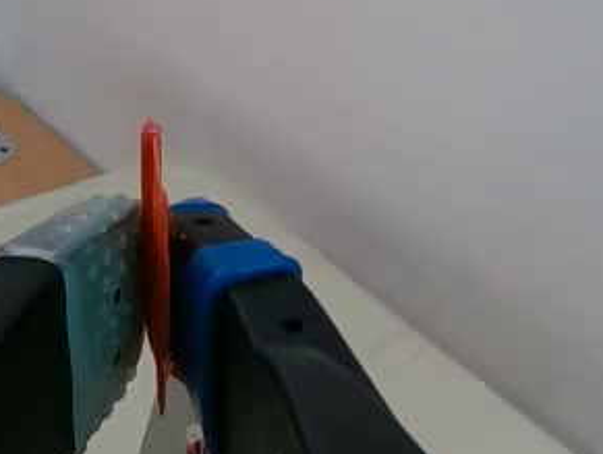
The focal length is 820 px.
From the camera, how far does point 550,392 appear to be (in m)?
0.76

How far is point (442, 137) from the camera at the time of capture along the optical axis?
74.0cm

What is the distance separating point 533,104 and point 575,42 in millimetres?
61

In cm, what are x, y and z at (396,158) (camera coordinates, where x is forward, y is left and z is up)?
(77.7, -8.9, 6.5)

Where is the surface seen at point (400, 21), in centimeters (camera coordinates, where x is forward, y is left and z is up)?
(72.8, -8.7, 18.3)

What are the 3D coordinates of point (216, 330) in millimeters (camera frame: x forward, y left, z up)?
(104, 11, -13)

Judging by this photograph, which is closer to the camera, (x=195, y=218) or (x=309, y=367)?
(x=309, y=367)

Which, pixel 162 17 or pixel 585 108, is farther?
pixel 162 17

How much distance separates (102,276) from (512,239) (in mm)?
652

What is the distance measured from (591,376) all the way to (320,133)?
337 mm

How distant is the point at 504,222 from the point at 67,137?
638mm

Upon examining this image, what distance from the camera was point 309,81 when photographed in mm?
813

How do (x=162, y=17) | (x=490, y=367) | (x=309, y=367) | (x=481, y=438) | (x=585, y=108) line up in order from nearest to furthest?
(x=309, y=367) → (x=481, y=438) → (x=585, y=108) → (x=490, y=367) → (x=162, y=17)

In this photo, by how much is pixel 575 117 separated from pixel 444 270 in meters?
0.20

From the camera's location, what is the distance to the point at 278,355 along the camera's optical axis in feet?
0.28

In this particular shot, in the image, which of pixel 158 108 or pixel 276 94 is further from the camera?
pixel 158 108

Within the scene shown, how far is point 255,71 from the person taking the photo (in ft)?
2.79

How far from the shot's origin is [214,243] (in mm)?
110

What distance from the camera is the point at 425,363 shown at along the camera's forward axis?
2.071 feet

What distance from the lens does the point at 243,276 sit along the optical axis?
101mm

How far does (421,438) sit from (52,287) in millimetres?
505

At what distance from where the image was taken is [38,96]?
1.11 m

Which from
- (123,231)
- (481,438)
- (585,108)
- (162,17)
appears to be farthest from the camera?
(162,17)
